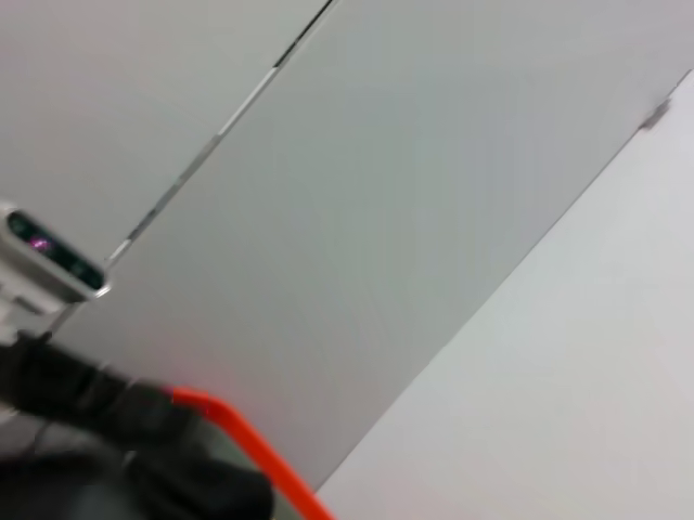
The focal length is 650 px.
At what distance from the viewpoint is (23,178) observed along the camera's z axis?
2.109 ft

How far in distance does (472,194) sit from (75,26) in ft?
1.522

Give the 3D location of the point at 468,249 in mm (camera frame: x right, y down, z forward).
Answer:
(145, -16, 828)

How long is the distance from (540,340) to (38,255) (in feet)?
1.834

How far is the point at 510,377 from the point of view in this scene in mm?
781

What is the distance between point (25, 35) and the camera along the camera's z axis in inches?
24.28

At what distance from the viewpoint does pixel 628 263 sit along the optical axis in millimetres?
753

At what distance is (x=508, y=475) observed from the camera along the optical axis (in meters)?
0.720

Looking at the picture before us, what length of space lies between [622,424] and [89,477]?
1.631 feet

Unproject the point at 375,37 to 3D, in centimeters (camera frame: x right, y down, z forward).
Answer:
(2.3, -23.9, 70.0)

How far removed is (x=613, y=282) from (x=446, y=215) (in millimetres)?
205

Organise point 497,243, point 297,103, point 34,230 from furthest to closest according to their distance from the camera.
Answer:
point 497,243
point 297,103
point 34,230

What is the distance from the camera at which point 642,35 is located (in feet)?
2.611

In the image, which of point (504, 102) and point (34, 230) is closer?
point (34, 230)

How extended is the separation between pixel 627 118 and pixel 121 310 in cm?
64.8

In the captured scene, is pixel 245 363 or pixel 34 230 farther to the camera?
pixel 245 363

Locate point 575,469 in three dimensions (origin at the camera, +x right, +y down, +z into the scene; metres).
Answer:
(0.224, 0.211, 0.673)

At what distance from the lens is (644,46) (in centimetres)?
80.2

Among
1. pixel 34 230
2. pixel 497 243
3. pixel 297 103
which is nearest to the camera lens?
pixel 34 230

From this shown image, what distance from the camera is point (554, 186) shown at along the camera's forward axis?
0.835m

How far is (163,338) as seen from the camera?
0.731m

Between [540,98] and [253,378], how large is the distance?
478mm
